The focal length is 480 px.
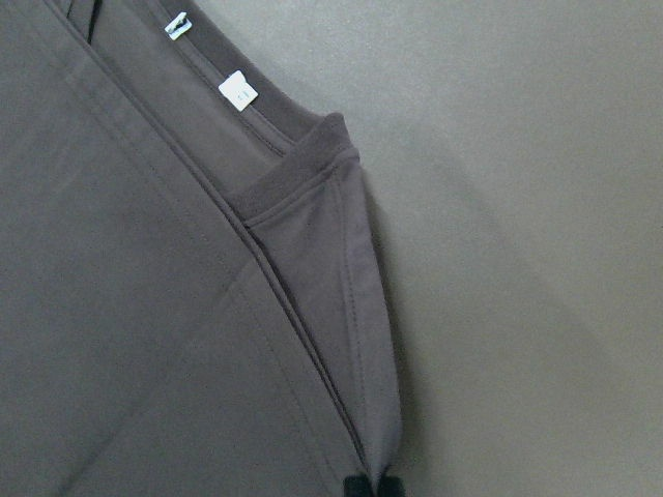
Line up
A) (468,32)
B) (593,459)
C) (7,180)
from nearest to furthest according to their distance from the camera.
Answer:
(593,459) < (468,32) < (7,180)

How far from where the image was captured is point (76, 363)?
24.3cm

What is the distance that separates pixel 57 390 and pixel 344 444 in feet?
0.504

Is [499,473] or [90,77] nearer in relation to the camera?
[499,473]

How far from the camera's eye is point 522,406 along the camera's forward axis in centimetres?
19.8

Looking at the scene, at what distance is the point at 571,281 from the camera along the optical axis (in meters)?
0.199

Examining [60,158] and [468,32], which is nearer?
[468,32]

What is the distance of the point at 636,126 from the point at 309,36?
0.499ft

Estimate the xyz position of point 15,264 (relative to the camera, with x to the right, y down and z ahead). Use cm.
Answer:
(-17.0, 0.9, 25.6)

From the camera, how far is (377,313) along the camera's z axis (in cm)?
19.2

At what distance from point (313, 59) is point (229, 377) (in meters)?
0.156

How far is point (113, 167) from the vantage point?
0.251m

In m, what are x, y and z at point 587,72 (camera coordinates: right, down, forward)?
(0.110, -0.075, 0.206)

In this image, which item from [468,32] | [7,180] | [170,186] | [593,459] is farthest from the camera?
[7,180]

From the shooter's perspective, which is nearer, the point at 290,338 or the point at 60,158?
the point at 290,338

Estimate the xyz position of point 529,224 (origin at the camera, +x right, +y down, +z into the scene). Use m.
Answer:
(0.084, -0.010, 0.204)

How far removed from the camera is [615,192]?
19.9 centimetres

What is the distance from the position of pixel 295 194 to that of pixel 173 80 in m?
0.095

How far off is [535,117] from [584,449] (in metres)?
0.139

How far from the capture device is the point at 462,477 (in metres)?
0.200

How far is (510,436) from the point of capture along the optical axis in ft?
0.649

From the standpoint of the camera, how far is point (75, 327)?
0.245m

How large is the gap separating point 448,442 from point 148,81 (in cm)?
22.9
